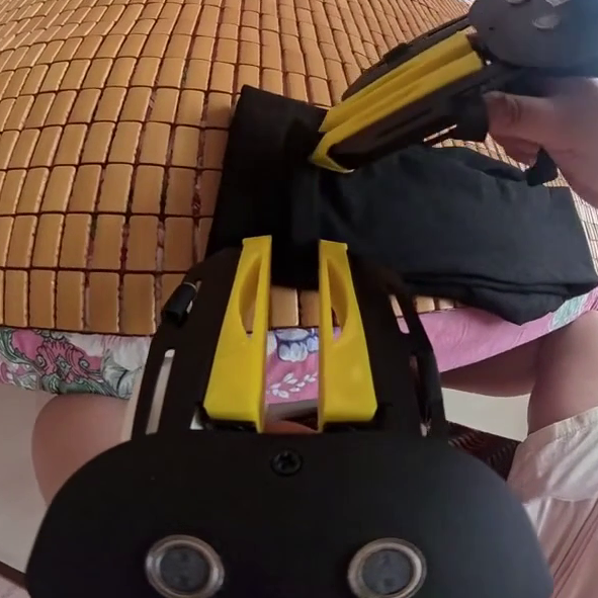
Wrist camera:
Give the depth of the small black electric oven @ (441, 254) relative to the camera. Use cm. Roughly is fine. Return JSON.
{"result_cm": null}
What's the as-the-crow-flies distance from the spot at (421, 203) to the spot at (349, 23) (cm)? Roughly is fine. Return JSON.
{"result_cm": 35}
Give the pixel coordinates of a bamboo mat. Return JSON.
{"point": [112, 47]}
